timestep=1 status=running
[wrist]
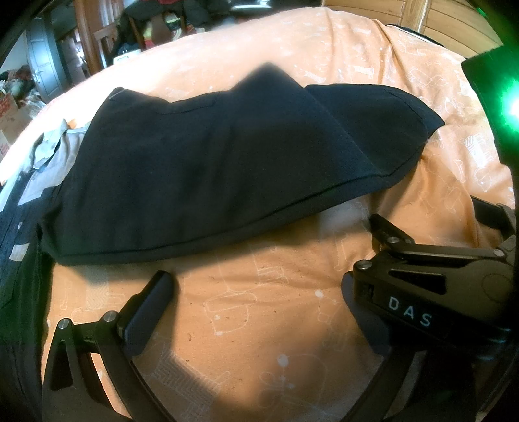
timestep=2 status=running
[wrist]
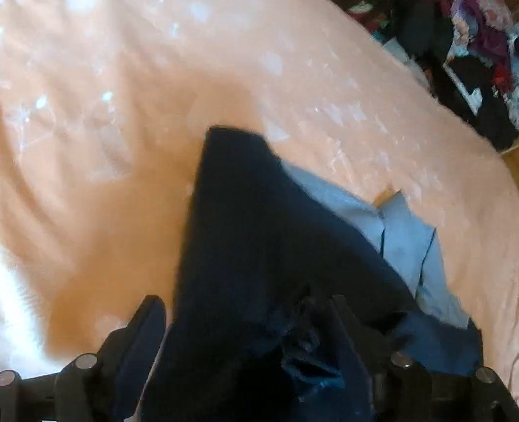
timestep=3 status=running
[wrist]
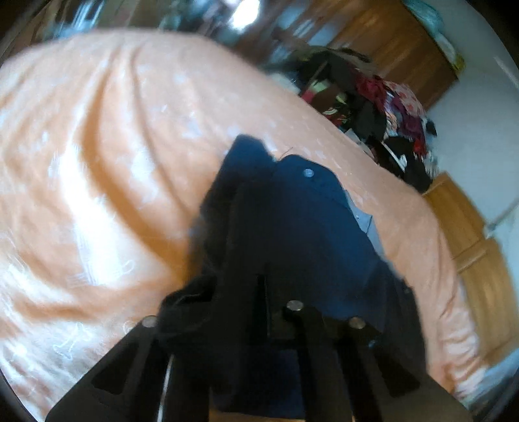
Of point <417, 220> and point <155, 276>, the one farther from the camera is point <417, 220>.
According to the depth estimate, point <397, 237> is 534mm from the camera.
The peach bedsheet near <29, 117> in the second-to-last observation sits 108mm from the camera.
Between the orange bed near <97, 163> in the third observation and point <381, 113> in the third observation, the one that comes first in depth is the orange bed near <97, 163> in the third observation.
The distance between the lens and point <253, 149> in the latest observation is 251mm.
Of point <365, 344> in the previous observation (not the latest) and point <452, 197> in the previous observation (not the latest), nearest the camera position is point <365, 344> in the previous observation (not the latest).
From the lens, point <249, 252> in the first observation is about 120mm away.
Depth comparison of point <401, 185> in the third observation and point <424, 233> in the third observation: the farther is point <401, 185> in the third observation.
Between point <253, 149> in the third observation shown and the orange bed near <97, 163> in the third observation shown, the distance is 187mm.
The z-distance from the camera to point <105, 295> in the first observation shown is 106mm.
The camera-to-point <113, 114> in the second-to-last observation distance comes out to 141mm.
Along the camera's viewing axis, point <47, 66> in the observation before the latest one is 122mm out.
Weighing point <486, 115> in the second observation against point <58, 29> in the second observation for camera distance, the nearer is point <58, 29> in the second observation.
